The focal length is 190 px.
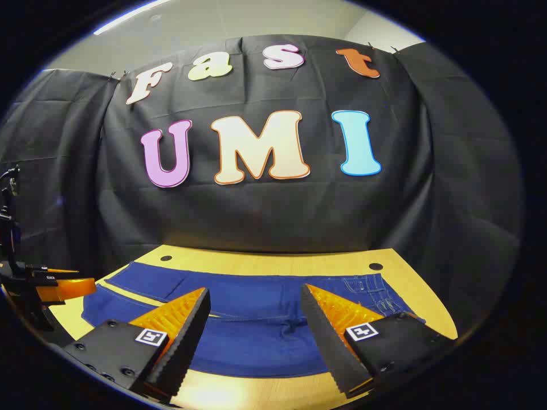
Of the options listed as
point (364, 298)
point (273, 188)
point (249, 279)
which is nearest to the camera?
point (364, 298)

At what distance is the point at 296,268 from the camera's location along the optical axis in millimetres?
612

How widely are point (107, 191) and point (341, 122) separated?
120.9cm

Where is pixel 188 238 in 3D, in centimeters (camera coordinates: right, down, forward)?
(-38.4, 17.2, 74.9)

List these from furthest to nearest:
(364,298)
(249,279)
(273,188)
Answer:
(273,188) → (249,279) → (364,298)

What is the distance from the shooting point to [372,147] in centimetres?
62.4

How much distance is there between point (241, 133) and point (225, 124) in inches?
3.10

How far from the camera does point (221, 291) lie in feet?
1.484

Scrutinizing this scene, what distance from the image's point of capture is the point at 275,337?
29.5 cm

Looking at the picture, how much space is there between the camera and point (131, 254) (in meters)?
0.754

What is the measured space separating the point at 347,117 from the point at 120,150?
107.4cm

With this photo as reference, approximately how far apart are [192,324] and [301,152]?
662mm

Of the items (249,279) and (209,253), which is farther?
(209,253)

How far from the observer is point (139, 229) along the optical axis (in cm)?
74.1

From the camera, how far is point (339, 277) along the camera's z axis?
1.691 ft

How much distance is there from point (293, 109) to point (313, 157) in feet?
0.763

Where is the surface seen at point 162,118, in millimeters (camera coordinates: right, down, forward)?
(-481, -449, 619)

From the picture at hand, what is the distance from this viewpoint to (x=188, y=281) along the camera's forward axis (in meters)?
0.488

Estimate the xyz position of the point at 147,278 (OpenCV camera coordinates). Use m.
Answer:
(-0.421, 0.286, 0.461)

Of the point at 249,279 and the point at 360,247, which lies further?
the point at 360,247

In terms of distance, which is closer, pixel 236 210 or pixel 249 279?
pixel 249 279

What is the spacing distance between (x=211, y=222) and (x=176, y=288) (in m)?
0.349

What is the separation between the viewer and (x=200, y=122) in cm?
63.0
